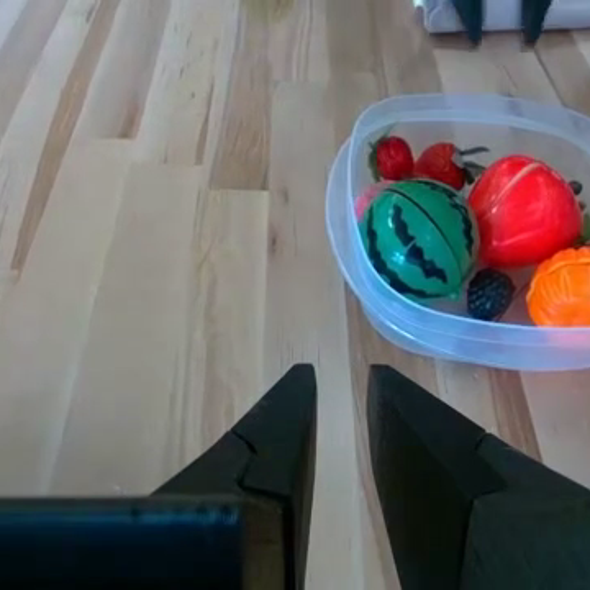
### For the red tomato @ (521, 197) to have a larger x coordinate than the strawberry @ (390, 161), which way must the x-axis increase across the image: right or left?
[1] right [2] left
1

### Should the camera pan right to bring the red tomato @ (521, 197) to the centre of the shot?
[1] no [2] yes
2

